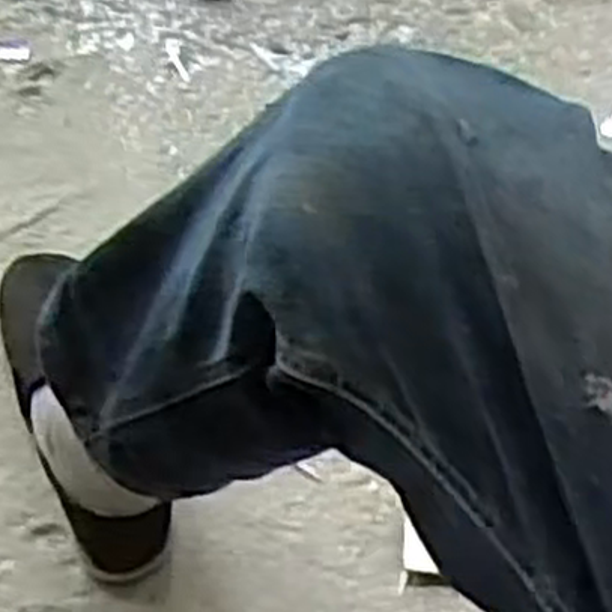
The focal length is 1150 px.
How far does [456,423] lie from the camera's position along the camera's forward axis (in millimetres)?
416

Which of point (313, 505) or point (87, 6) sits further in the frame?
point (87, 6)

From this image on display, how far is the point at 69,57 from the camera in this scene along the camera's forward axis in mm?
1096

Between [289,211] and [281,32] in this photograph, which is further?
[281,32]

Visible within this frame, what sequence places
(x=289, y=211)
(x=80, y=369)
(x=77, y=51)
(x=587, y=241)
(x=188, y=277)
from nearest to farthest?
(x=587, y=241), (x=289, y=211), (x=188, y=277), (x=80, y=369), (x=77, y=51)

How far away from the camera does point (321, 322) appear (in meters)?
0.448

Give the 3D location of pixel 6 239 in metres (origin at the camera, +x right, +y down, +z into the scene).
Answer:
(-0.250, -0.056, 0.980)

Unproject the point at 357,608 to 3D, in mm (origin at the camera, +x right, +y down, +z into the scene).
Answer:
(37, 214, 827)

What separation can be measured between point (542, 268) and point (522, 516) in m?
0.087

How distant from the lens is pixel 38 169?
1026 millimetres

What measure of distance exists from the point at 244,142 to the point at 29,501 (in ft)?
1.423

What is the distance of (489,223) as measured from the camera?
1.313 ft

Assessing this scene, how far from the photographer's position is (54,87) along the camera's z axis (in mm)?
1076

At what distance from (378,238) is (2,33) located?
795 mm

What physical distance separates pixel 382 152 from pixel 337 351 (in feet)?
0.259

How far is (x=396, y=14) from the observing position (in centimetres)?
117.4

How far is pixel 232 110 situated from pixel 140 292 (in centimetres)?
47.3

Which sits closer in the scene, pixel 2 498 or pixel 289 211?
pixel 289 211

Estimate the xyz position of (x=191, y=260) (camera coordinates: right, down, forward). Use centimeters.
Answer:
(-5.5, -2.2, 55.7)

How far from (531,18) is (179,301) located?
73.8 cm

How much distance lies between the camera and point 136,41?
3.669 ft

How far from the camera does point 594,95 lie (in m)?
1.094

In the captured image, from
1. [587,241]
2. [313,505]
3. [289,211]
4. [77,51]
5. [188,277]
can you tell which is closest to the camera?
[587,241]
